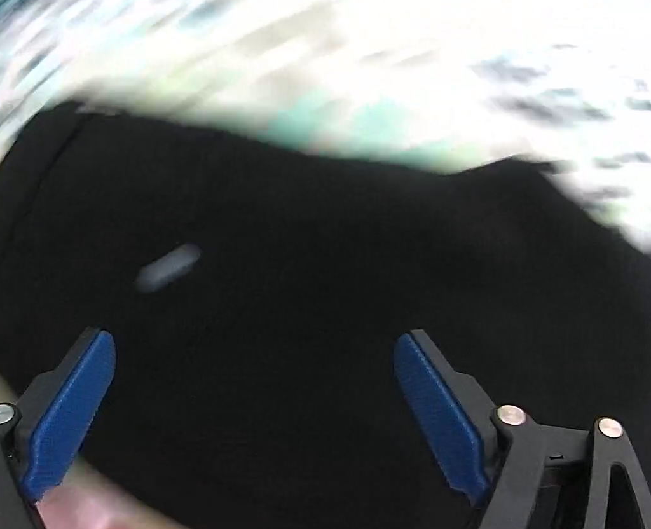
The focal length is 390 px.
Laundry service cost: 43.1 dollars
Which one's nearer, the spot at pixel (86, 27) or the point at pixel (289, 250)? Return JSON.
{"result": "point at pixel (289, 250)"}
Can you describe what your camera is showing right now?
A large piece of dark fabric fills most of the view, with a small pale mark or tag on its left side. Behind it is a blurry, pale patterned surface with patches of green and grey. The two jaws of my gripper reach in from the lower left and lower right.
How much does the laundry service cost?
The laundry service costs 43.1 dollars.
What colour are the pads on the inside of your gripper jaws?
Blue
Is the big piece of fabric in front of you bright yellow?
No, the big piece of fabric is black.
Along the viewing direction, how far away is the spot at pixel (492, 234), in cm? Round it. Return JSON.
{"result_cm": 21}
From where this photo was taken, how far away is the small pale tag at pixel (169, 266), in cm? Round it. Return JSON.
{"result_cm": 18}
